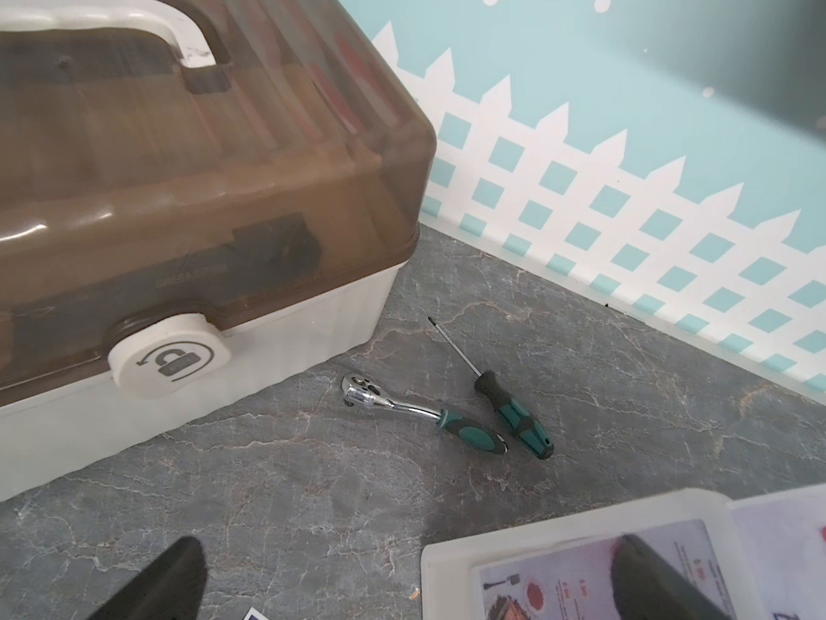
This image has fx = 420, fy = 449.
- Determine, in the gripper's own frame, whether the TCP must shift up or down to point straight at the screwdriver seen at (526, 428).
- Move the gripper down.
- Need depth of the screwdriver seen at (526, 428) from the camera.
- 371mm.
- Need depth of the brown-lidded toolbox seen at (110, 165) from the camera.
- 161mm.
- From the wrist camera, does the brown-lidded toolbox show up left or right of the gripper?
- Left.
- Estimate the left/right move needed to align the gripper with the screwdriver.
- 108mm right or so.
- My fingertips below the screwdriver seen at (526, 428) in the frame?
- Yes.
